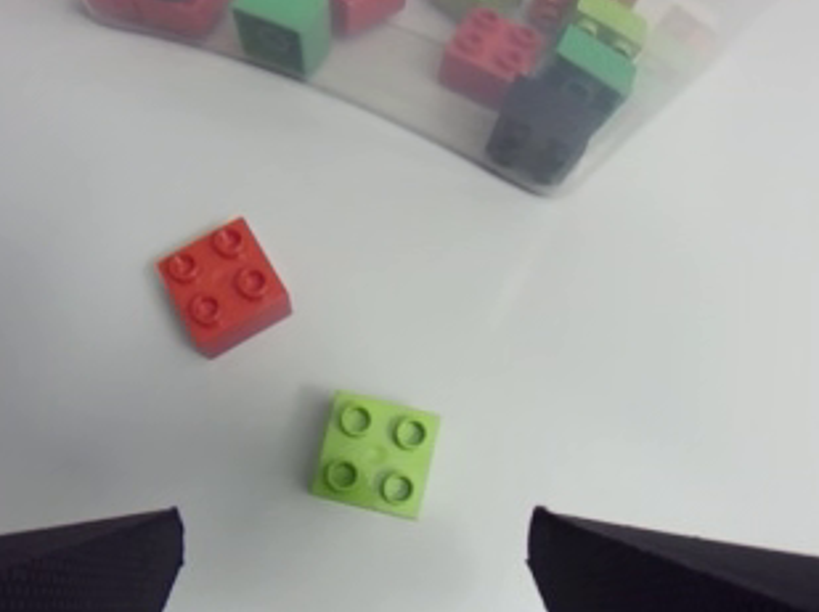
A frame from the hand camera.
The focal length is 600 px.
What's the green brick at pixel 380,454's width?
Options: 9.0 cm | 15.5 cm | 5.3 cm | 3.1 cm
3.1 cm
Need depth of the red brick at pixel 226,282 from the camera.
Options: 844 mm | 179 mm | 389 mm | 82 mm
179 mm
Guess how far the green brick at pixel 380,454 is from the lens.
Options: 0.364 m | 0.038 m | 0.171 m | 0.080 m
0.171 m
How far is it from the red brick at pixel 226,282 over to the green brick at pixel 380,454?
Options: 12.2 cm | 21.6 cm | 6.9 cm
6.9 cm
